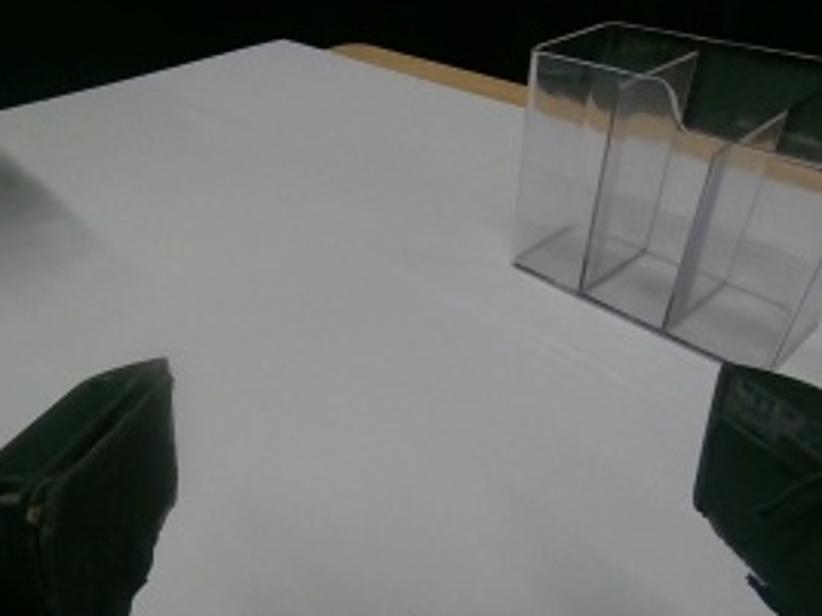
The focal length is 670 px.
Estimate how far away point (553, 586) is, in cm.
19.6
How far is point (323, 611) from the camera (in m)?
0.19
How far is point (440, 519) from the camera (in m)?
0.22
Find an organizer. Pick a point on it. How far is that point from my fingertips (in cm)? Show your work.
Where the fingertips would meet: at (422, 406), depth ≈ 11.2 cm
Organizer: at (713, 148), depth ≈ 23.6 cm
Ahead = object depth − fingertip depth = 23.6 − 11.2 = 12.4 cm
Right of the fingertips ≈ 11.3 cm
Down from the fingertips ≈ -8.4 cm
Straight-line distance = √(ahead² + right² + down²) = √(12.4² + 11.3² + (-8.4)²) = 18.8 cm
